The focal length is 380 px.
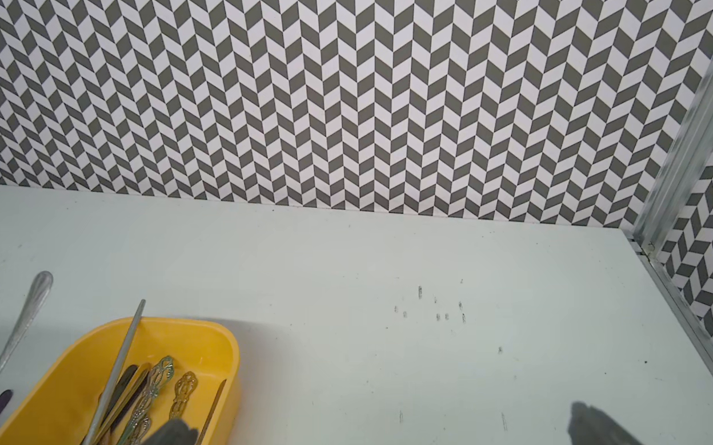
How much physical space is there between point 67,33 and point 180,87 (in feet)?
0.55

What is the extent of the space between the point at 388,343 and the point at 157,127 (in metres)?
0.47

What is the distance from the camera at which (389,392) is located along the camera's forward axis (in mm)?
397

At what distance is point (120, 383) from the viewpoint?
388 mm

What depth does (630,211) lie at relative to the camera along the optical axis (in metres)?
0.59

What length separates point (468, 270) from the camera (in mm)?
541

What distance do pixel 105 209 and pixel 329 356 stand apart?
1.506ft

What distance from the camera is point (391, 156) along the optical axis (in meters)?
0.59

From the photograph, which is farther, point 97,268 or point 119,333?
point 97,268

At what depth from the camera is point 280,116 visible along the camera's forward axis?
0.57 m

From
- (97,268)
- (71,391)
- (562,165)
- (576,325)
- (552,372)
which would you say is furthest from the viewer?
(562,165)

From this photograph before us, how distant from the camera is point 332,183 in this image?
62.7 centimetres

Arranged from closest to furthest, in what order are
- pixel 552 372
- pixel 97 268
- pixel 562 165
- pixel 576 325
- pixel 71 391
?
pixel 71 391, pixel 552 372, pixel 576 325, pixel 97 268, pixel 562 165

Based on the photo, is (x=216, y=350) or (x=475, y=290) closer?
(x=216, y=350)

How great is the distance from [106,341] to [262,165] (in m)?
0.32

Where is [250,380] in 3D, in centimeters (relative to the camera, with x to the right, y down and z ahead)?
(-10.9, 15.2, 40.0)

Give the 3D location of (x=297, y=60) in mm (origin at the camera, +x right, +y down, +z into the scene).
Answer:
(-81, -210, 525)

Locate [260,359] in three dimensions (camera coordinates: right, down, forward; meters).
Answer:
(-0.103, 0.138, 0.421)

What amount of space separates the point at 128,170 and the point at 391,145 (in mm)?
455

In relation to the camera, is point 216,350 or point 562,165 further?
point 562,165

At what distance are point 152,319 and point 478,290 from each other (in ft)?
1.26

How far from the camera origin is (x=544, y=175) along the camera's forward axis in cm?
57.8

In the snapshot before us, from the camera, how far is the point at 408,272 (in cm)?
53.2
